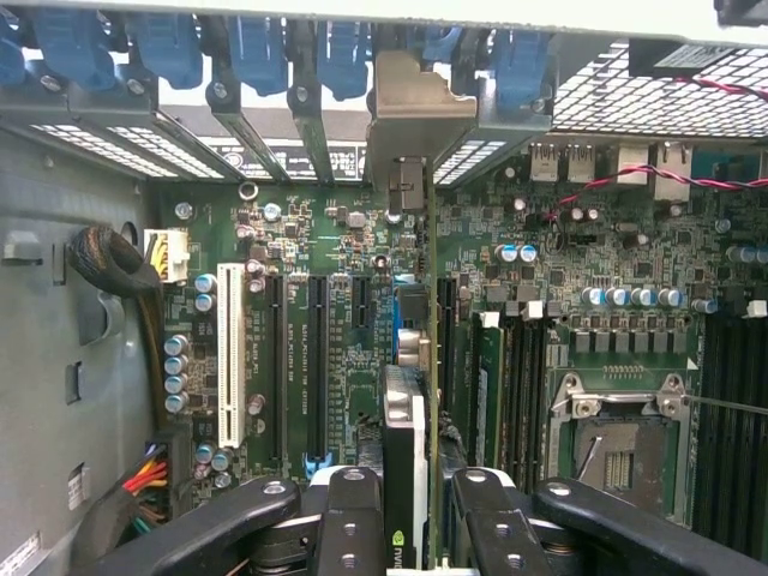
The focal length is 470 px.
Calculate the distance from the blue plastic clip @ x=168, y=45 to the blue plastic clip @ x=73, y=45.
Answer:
2.0 cm
